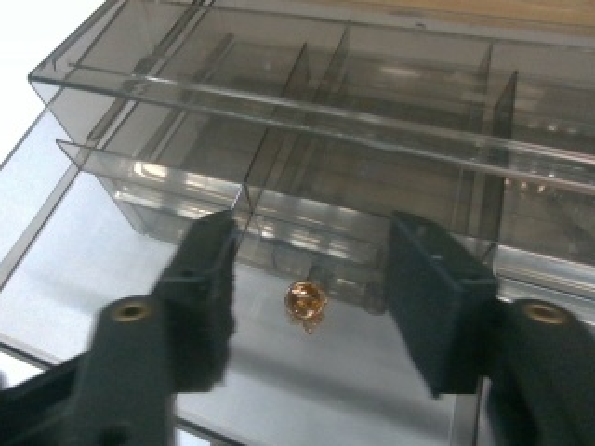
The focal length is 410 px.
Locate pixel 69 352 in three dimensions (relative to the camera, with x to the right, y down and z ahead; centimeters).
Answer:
(-10.9, 6.2, 18.5)

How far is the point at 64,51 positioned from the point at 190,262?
11.1 cm

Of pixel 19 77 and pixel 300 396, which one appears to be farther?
pixel 19 77

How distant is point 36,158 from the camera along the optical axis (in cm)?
13.2

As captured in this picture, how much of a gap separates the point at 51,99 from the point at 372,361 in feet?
0.538

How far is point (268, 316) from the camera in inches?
7.55

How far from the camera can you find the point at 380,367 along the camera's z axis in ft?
0.585

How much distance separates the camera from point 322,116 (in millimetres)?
116

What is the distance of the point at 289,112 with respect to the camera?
0.117 meters

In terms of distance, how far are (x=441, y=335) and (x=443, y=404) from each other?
0.113 meters

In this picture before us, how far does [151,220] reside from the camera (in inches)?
7.79

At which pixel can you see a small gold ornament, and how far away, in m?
[305,303], 0.114 m

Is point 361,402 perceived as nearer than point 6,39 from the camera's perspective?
Yes

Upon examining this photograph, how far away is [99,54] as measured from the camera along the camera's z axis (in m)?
0.144

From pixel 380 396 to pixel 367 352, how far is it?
1.9 cm

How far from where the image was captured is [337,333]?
187 millimetres

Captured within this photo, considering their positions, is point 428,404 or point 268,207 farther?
point 428,404

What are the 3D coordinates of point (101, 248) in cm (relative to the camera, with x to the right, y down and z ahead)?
(-10.8, 1.4, 21.5)
